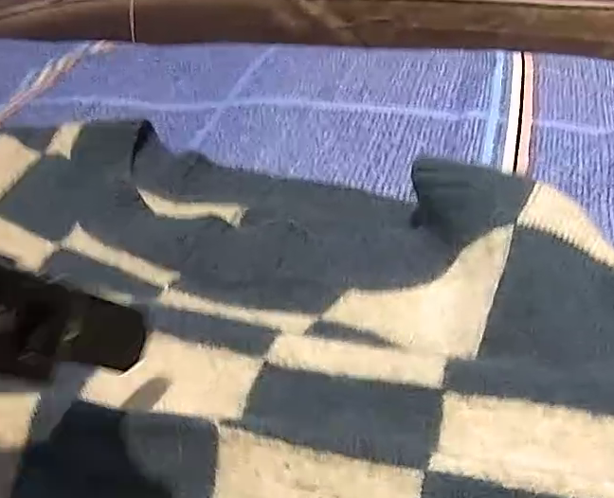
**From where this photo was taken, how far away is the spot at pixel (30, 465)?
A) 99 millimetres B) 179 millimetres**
B)

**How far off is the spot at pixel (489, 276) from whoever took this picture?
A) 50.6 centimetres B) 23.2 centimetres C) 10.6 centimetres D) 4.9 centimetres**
B)

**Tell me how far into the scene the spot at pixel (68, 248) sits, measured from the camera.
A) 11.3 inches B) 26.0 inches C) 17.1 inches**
A)

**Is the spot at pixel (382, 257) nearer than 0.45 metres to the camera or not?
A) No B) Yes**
B)

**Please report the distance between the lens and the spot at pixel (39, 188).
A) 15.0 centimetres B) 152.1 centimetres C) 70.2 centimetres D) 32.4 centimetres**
D)

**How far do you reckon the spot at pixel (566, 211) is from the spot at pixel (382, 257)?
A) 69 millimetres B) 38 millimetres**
A)

